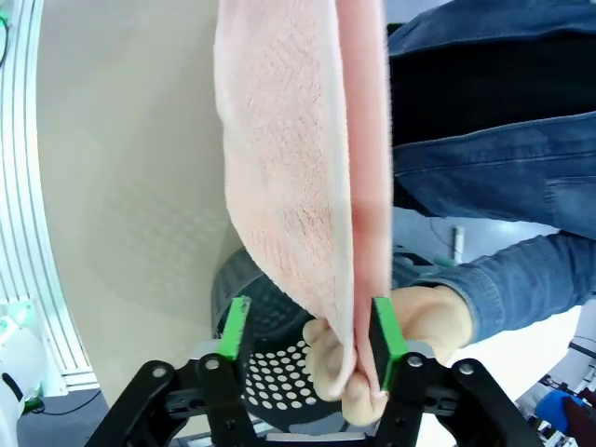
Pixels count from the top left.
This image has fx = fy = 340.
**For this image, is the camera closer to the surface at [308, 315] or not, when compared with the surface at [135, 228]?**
No.

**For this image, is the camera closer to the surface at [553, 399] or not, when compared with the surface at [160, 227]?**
No.

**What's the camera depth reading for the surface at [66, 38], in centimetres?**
Maybe 37.7 cm.

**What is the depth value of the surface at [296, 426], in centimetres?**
40.7 cm, roughly.

